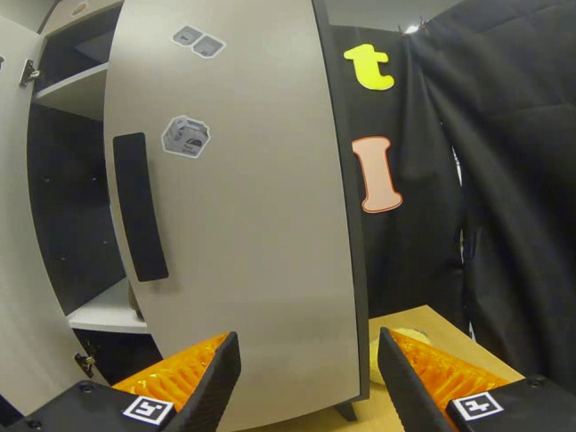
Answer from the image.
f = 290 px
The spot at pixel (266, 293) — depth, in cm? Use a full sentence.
The distance from the camera to the spot at pixel (266, 293) comes out to 30.3 centimetres.
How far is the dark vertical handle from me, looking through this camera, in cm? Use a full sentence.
Along the camera's viewing axis, the dark vertical handle is 24.7 centimetres out.
